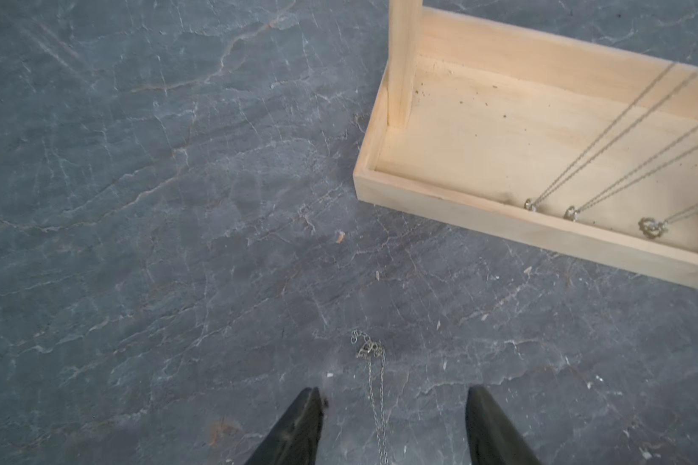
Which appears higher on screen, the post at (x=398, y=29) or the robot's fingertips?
In the 2D image, the post at (x=398, y=29) appears higher than the robot's fingertips.
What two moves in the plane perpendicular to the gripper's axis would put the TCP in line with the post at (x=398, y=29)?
It's 0.7cm to the right and 11.9cm up in the gripper's frame.
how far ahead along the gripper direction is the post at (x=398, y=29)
The post at (x=398, y=29) is 13.7cm ahead.
